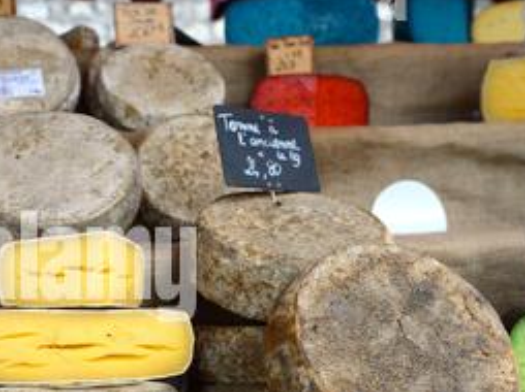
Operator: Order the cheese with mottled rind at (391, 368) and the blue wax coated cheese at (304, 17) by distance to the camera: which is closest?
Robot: the cheese with mottled rind
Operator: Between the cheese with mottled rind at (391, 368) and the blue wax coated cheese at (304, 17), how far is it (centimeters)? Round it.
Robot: 86 cm
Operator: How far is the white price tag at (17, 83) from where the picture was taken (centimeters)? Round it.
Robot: 133 cm
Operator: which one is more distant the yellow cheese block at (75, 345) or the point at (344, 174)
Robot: the point at (344, 174)
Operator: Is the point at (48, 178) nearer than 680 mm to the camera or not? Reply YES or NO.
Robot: NO
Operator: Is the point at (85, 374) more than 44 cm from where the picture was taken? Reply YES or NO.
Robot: YES
